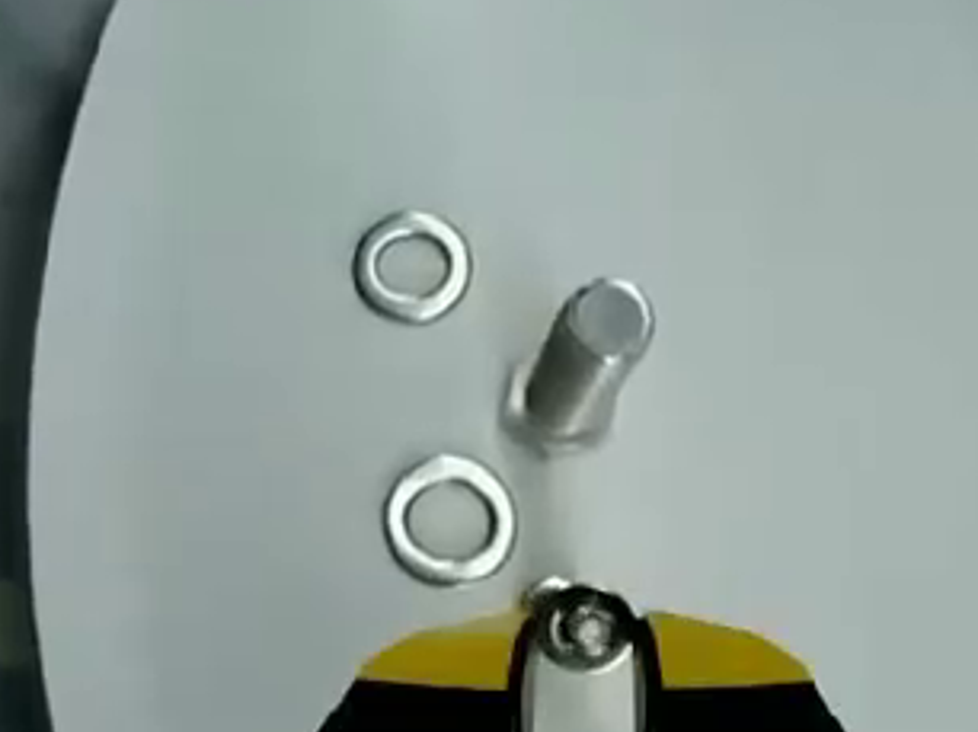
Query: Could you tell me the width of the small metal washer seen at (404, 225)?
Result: Around 3.6 cm.
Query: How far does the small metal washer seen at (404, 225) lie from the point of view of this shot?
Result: Around 20.8 cm.
